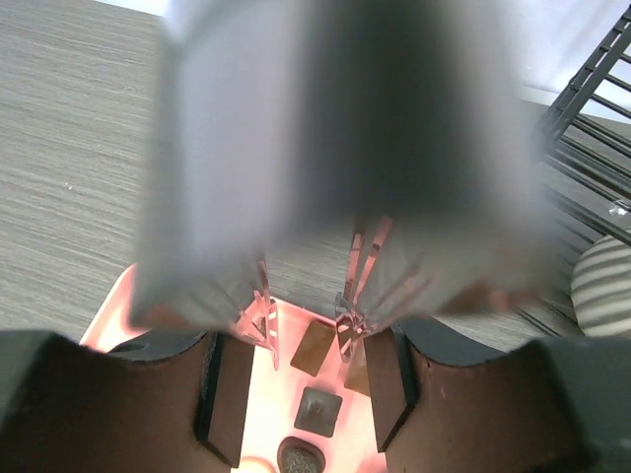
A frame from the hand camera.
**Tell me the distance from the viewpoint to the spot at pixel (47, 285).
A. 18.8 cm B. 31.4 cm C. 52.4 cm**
B

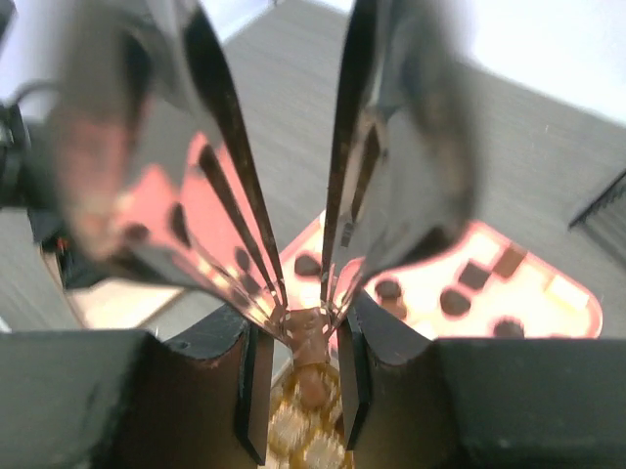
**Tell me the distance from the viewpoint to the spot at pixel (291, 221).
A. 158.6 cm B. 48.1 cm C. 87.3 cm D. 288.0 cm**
B

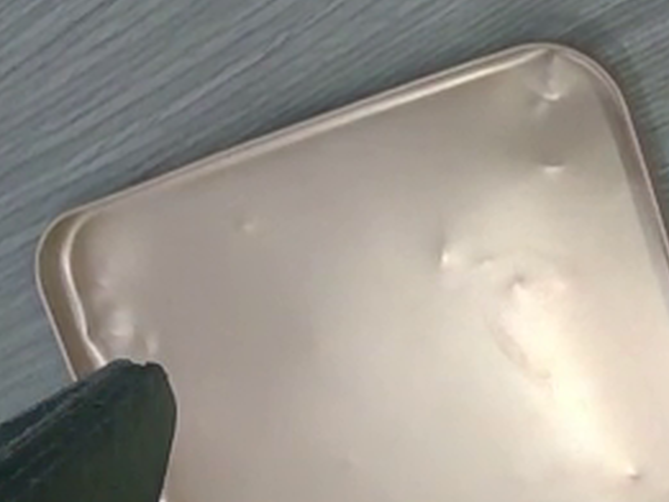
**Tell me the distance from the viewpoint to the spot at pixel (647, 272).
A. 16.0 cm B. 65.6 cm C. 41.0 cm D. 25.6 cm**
D

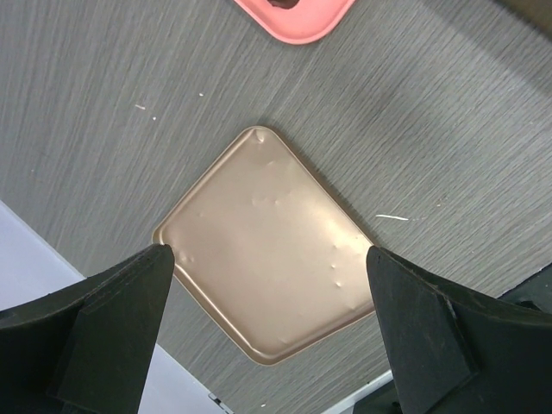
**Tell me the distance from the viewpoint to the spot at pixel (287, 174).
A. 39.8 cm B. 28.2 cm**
B

